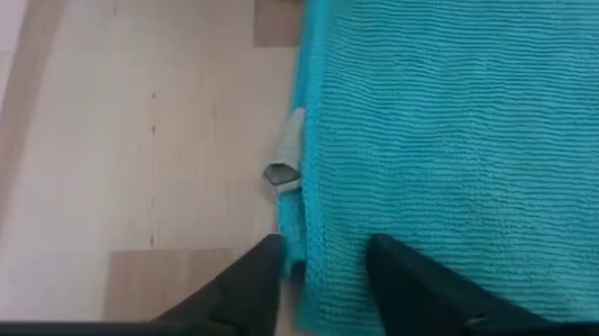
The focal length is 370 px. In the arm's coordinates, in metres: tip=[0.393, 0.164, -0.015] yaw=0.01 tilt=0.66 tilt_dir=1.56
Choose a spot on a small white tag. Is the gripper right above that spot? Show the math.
Small white tag: pixel (289, 161)
Where the gripper would land: (326, 247)
Offset right in the picture ≈ -0.011 m
Offset up in the picture ≈ 0.026 m
Picture right, in the arm's axes = (cos(yaw), sin(yaw)) = (cos(0.01), sin(0.01)) = (1.000, 0.010)
Picture up, in the arm's axes = (-sin(yaw), cos(yaw)) = (-0.010, 1.000)
Move = offset right × picture right + offset up × picture up = -0.011 × (1.000, 0.010) + 0.026 × (-0.010, 1.000) = (-0.011, 0.026) m
Target = tip + move = (0.393, 0.164) + (-0.011, 0.026) = (0.382, 0.190) m
Distance to move = √((-0.011)² + 0.026²) = 0.028 m
Lined up (within 0.02 m)? 0.028 ≥ 0.02, so no
